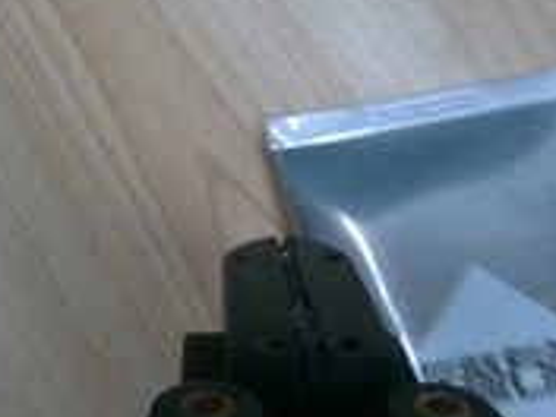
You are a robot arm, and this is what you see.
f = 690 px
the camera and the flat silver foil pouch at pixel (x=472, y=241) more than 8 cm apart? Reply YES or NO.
YES

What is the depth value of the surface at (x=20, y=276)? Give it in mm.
Its depth is about 140 mm.

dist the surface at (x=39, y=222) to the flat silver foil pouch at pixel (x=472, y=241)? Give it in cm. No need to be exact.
About 9 cm apart.

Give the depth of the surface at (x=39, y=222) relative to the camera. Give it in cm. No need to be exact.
Estimated at 14 cm.

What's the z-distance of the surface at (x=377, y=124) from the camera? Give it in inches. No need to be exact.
The camera is 5 in from the surface at (x=377, y=124).

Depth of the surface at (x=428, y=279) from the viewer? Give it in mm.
Close to 126 mm.

